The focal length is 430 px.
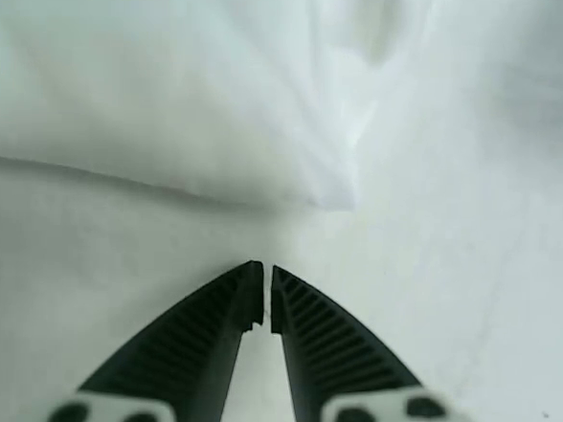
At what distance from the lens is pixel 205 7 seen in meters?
0.11

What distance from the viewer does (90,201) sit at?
0.12 meters

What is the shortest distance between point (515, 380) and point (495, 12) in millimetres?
109

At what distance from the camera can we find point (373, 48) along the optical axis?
11.6 centimetres

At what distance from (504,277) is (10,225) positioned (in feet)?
0.47

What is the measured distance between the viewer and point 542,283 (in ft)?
0.42

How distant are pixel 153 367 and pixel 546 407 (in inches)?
4.89

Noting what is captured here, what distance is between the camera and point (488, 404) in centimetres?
13.6

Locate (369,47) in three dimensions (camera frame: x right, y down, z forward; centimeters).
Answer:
(2.3, -4.4, 11.6)

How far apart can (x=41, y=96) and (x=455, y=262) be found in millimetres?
125

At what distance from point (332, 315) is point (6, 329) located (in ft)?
0.32

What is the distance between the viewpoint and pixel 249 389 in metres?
0.13

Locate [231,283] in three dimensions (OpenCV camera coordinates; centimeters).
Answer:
(-1.4, 2.0, 11.8)

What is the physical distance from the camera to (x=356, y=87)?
0.12m

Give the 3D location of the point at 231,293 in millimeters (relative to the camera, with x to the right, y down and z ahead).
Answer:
(-13, 22, 114)

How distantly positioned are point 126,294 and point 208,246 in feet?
0.09

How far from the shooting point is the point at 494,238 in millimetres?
126

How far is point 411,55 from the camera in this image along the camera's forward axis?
0.12 meters
